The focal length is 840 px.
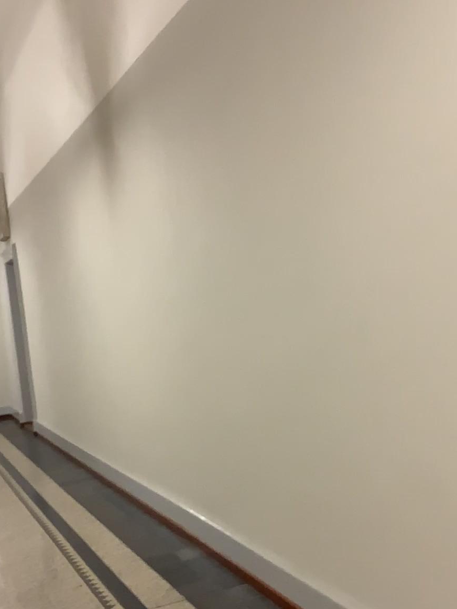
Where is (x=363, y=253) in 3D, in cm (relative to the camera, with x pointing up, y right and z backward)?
(18, 48, -303)

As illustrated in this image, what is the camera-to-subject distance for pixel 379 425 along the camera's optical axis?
303cm

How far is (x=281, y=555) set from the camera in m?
3.95

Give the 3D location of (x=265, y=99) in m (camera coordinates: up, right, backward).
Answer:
(0.88, 0.16, -3.65)

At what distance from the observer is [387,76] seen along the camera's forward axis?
2798mm

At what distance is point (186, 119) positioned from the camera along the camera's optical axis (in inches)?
180

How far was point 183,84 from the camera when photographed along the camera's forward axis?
4.56 m

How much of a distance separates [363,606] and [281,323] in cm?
123

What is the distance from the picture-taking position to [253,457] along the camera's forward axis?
164 inches

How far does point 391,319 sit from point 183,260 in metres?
2.15

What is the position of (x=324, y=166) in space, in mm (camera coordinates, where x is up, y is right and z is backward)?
(523, 364, -3231)

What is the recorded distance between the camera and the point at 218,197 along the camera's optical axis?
426 centimetres

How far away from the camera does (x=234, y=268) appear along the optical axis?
4.17 meters

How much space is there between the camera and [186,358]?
4950mm
